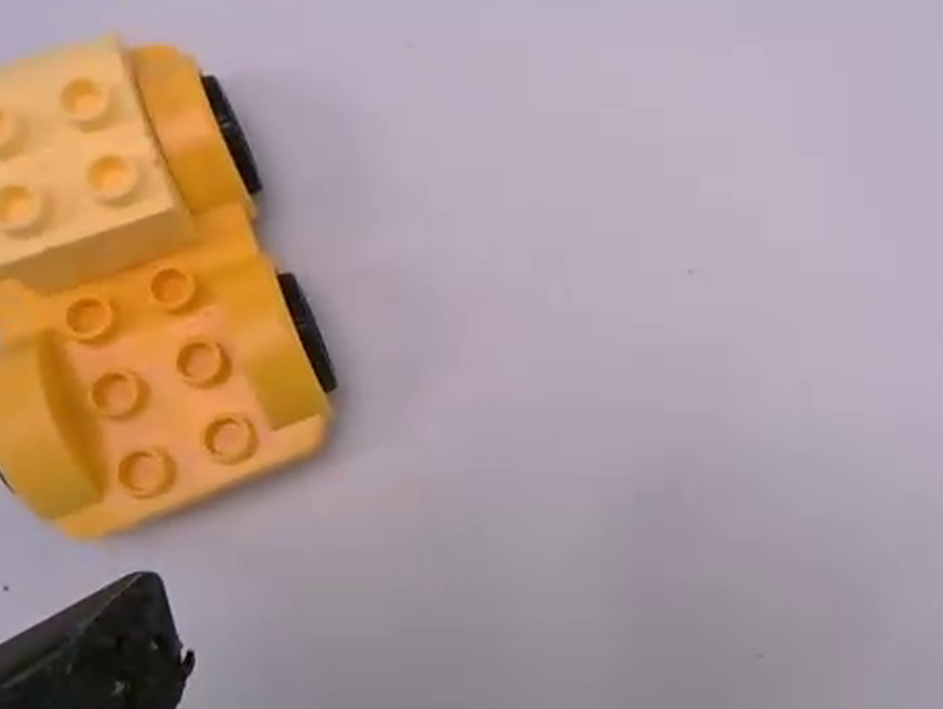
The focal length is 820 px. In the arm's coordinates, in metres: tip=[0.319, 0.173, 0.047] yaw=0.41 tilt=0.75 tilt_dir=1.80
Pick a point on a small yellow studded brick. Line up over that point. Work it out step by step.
Small yellow studded brick: at (73, 194)
Going straight down, the gripper lands at: (510, 589)
Error right in the picture ≈ -0.083 m
Error up in the picture ≈ 0.070 m
Picture right, in the arm's axes = (cos(yaw), sin(yaw)) = (cos(0.41), sin(0.41)) = (0.917, 0.399)
Picture up, in the arm's axes = (-sin(yaw), cos(yaw)) = (-0.399, 0.917)
Move = error right × picture right + error up × picture up = -0.083 × (0.917, 0.399) + 0.070 × (-0.399, 0.917) = (-0.104, 0.031) m
New position = tip + move = (0.319, 0.173) + (-0.104, 0.031) = (0.215, 0.204) m
Distance to move = √((-0.104)² + 0.031²) = 0.109 m
Lined up already (within 0.02 m)? 0.109 ≥ 0.02, so no
